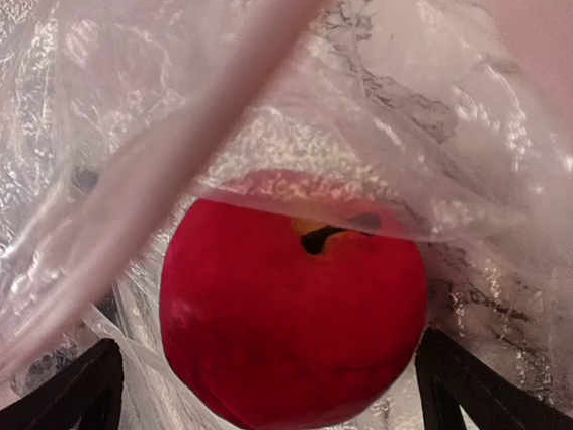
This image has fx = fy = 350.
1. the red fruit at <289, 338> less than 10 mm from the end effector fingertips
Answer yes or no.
no
